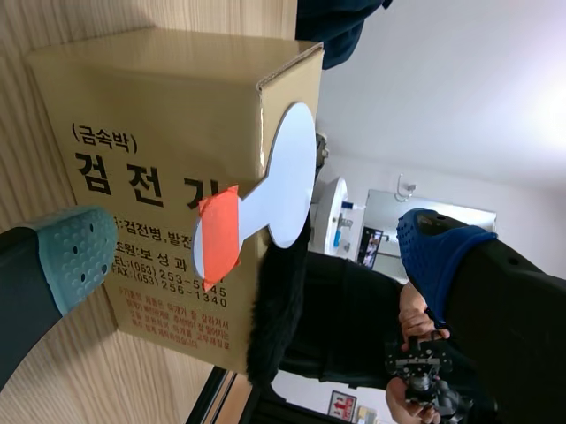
What distance is the spot at (485, 124) from the camera at?
(A) 0.6 metres
(B) 1.7 metres
(C) 1.2 metres
(D) 0.8 metres

B

Which is nearer to us in this shot, the cardboard box @ (150, 115) or the red handle @ (219, 238)?
(A) the cardboard box
(B) the red handle

B

Which one is deeper in the image, the white disc paddle @ (288, 172) or the spot at (418, 25)?
(A) the spot at (418, 25)
(B) the white disc paddle @ (288, 172)

A

Which has the larger depth value, the spot at (30, 282) or the spot at (420, 144)?
(A) the spot at (30, 282)
(B) the spot at (420, 144)

B

How far off is the spot at (346, 115) from whoever took this picture?
(A) 0.9 metres
(B) 2.0 metres
(C) 1.3 metres
(D) 0.6 metres

B

How much distance separates the camera from the spot at (325, 154)?
(A) 4.2 metres
(B) 2.3 metres

B

What is the depth value of the spot at (318, 217)?
(A) 0.7 metres
(B) 4.1 metres
(C) 2.3 metres
(D) 1.2 metres

C

Checking: how far is the cardboard box @ (150, 115) from the spot at (318, 217)?
(A) 2.1 metres
(B) 3.0 metres

A

